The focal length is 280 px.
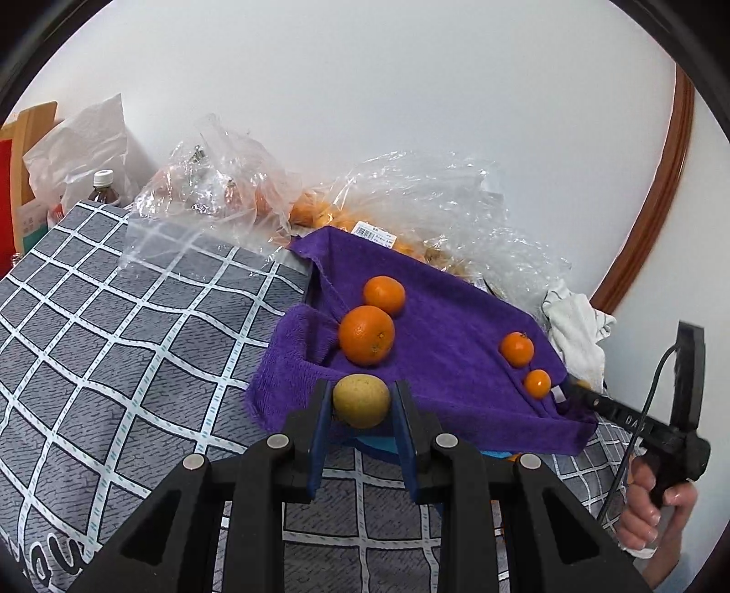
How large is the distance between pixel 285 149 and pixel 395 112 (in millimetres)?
183

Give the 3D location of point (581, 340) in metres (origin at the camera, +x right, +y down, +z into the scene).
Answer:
(0.355, 0.038, 0.346)

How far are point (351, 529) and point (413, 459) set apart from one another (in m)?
0.077

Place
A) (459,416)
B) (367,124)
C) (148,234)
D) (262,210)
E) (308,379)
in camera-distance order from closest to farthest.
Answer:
(308,379)
(459,416)
(148,234)
(262,210)
(367,124)

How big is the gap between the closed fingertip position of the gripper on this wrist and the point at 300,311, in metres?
0.063

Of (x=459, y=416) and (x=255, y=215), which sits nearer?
(x=459, y=416)

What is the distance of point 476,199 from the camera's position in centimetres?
41.6

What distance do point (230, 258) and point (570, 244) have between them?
65.1 cm

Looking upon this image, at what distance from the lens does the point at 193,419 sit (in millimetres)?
118

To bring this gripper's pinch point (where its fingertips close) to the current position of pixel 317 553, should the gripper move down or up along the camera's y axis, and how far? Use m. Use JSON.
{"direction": "down", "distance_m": 0.073}

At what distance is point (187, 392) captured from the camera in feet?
0.419

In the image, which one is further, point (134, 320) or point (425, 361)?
point (425, 361)

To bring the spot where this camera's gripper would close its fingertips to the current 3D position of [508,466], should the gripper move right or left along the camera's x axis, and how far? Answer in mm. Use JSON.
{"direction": "right", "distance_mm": 43}

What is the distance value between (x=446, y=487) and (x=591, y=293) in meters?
0.788

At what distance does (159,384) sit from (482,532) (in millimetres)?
157

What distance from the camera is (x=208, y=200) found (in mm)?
234

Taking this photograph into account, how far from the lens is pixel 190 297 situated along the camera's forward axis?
17.8 cm

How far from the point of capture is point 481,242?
0.416m

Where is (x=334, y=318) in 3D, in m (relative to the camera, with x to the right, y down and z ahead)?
(-0.020, 0.001, 0.213)

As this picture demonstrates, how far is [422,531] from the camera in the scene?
0.120 metres

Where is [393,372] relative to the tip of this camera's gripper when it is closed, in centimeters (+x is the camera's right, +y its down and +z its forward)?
(2.5, 0.8, 7.7)

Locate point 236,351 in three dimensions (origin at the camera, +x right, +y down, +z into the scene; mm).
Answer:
(-80, 22, 167)

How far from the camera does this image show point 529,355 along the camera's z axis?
0.281 m

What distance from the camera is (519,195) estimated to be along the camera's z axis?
428 mm

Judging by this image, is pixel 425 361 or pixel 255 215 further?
pixel 255 215

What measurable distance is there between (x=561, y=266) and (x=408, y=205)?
278 mm

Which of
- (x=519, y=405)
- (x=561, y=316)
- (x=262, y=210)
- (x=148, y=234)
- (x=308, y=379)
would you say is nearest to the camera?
(x=308, y=379)
